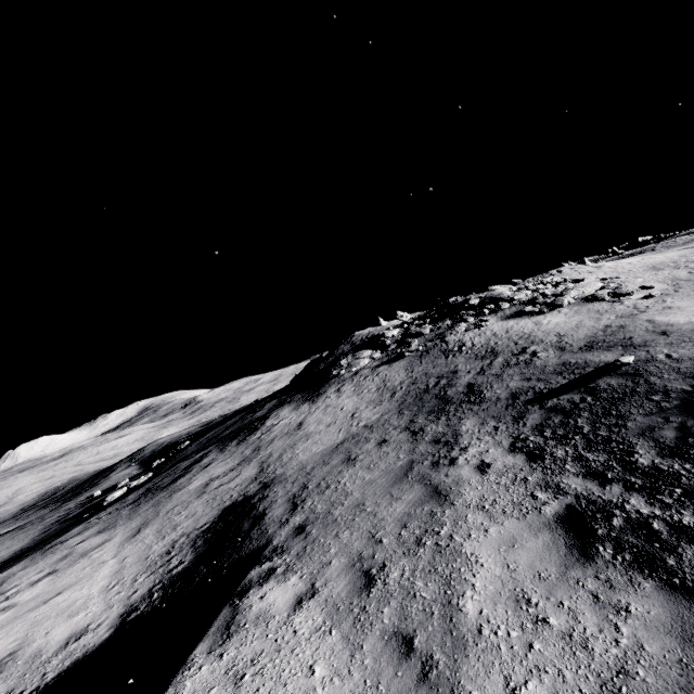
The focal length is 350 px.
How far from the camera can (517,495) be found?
19.4ft

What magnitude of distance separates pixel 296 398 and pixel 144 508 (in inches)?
401

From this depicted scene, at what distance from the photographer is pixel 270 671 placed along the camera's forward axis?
407 cm

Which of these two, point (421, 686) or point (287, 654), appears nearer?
point (421, 686)

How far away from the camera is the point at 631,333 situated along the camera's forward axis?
11797mm

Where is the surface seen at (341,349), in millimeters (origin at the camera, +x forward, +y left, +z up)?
(31594, 543, -247)

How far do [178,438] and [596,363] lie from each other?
2790 inches

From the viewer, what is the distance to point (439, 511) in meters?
6.20

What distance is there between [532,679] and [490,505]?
9.19ft

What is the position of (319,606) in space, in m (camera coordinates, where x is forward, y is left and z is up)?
(5.08, 0.40, -3.80)

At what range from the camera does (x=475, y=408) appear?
35.2 feet

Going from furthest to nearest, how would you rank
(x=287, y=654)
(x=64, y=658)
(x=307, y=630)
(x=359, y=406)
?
(x=359, y=406) → (x=64, y=658) → (x=307, y=630) → (x=287, y=654)

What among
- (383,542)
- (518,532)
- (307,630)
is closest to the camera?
(307,630)

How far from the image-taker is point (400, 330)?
2577 cm

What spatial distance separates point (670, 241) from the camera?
234ft

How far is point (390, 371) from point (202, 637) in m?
14.7

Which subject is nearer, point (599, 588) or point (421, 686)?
point (421, 686)

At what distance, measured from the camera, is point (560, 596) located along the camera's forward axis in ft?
12.7

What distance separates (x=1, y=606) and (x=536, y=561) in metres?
12.7

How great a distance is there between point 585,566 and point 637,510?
1379 millimetres

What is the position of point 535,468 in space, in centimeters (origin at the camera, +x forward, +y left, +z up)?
(655, -355, -230)

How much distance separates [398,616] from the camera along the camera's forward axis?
14.3ft

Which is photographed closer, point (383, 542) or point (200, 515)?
point (383, 542)
